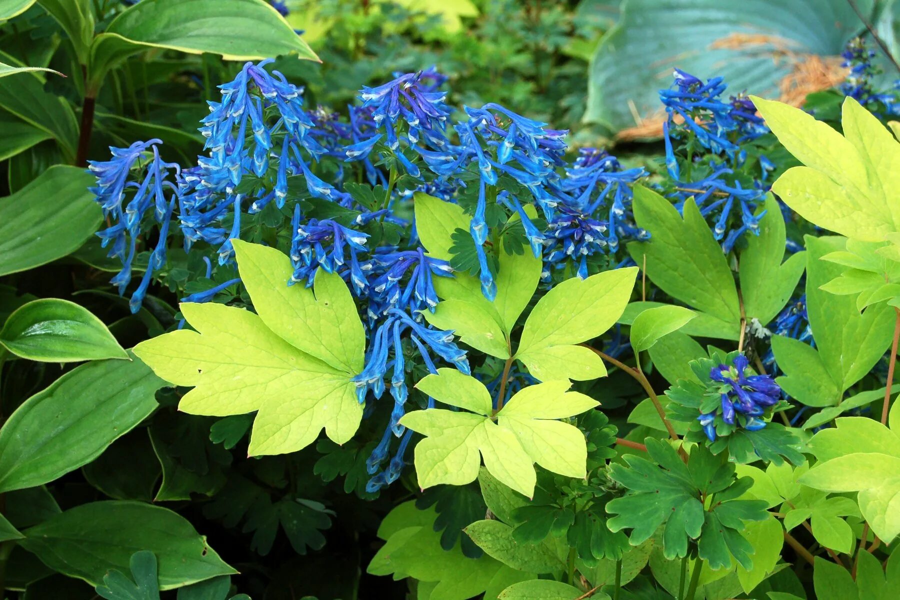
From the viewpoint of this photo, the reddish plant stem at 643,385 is 432 millimeters away.
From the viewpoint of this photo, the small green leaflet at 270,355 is 405 millimeters away.
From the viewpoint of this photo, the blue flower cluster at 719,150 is 524 millimeters away.
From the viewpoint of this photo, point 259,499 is 506 millimeters away.
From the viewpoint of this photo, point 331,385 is 402 millimeters away.
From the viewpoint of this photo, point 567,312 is 419 millimeters away.
